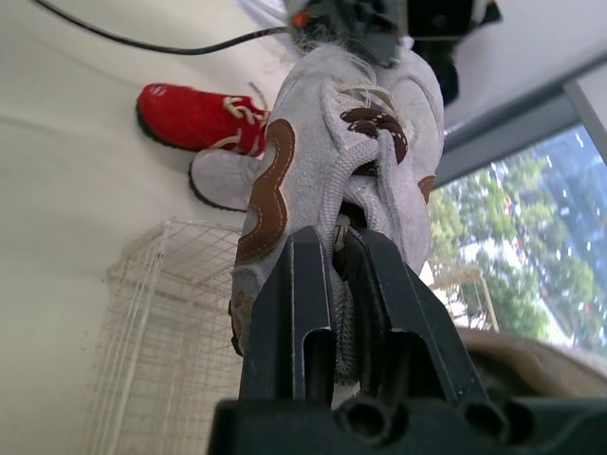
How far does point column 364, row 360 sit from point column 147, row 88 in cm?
37.5 cm
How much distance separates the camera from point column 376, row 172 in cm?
11.4 cm
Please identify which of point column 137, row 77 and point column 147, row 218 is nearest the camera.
Point column 147, row 218
